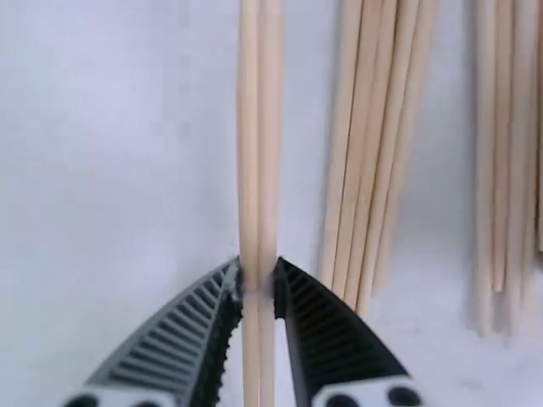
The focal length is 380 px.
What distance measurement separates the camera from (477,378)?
0.683 ft

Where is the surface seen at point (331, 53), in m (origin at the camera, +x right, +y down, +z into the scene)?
(0.021, -0.055, 0.139)

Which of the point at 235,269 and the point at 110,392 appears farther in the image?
the point at 235,269

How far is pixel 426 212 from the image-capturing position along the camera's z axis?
0.166m

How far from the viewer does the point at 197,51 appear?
13.8 cm

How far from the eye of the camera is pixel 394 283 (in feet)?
0.597

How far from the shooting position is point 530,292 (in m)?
0.181

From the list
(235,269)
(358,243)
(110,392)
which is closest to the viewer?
(110,392)

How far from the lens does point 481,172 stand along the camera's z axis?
0.155 meters

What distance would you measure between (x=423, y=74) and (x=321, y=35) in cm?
4.0

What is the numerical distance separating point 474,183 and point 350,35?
0.080 m

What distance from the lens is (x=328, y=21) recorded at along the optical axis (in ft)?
0.440

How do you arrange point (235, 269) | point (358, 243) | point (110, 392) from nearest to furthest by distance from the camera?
point (110, 392)
point (235, 269)
point (358, 243)

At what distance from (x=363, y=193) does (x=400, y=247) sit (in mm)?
33

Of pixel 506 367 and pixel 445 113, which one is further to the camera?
pixel 506 367

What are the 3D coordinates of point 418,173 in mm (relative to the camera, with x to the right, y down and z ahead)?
(60, -13, 159)

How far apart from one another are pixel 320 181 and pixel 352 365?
0.285ft

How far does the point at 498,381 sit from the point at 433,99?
16.3 cm

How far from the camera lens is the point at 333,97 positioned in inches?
5.74

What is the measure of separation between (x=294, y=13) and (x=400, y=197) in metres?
0.083

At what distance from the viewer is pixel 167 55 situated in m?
0.138

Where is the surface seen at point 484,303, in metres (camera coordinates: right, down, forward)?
(0.102, 0.047, 0.185)

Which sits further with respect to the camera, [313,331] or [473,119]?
[473,119]
